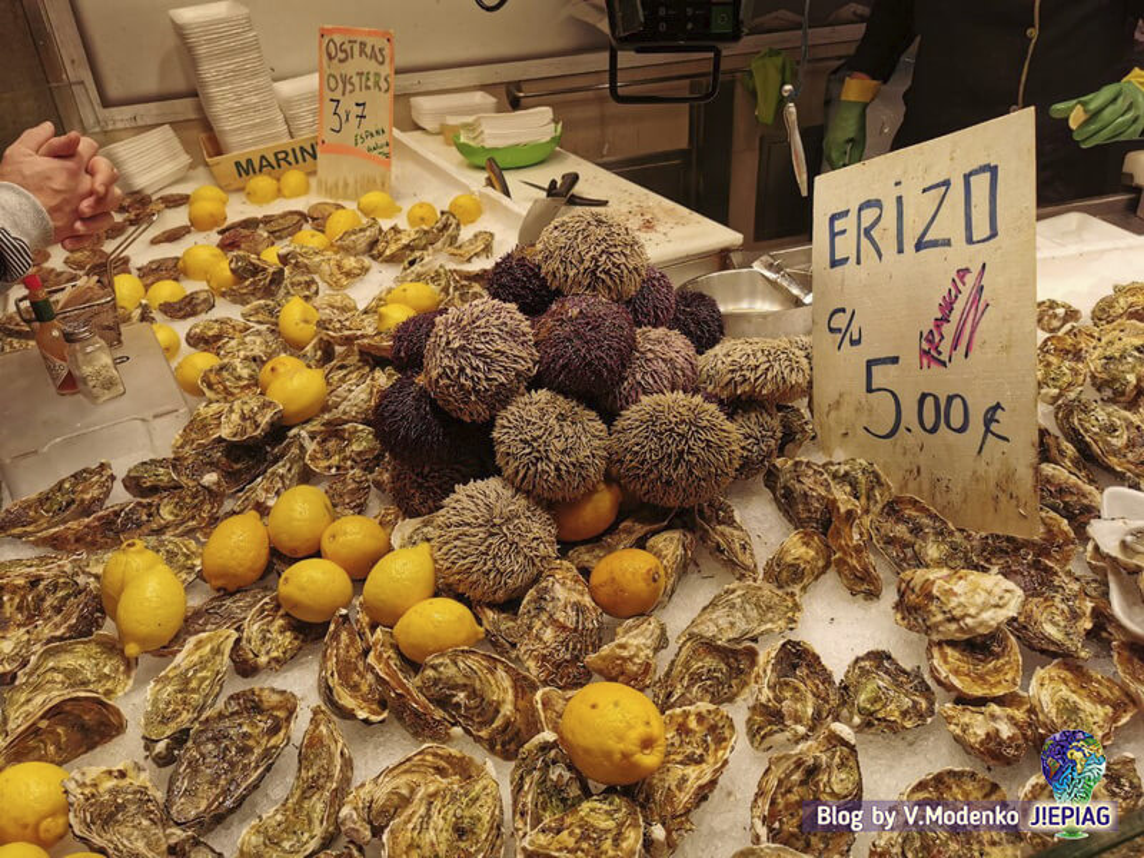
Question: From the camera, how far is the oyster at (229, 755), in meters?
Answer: It's roughly 0.625 meters from the lens.

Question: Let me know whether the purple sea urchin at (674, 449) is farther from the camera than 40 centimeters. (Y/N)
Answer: Y

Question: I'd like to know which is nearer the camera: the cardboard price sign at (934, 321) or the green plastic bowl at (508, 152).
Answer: The cardboard price sign is in front.

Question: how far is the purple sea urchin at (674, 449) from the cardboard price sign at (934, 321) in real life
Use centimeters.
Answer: Around 22.3 centimeters.

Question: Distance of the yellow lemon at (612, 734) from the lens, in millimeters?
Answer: Depth: 568 millimeters.

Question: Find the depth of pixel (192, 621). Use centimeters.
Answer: Roughly 71.7 centimeters.

